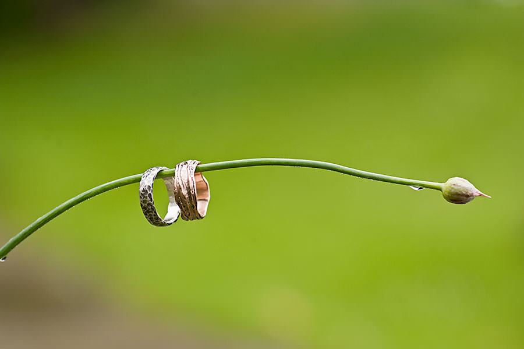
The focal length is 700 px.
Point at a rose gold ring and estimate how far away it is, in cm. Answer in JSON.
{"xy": [191, 191], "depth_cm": 25.6}
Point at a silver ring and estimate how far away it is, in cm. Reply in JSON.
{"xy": [151, 202], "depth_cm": 24.9}
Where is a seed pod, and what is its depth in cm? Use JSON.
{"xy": [460, 191], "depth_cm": 21.9}
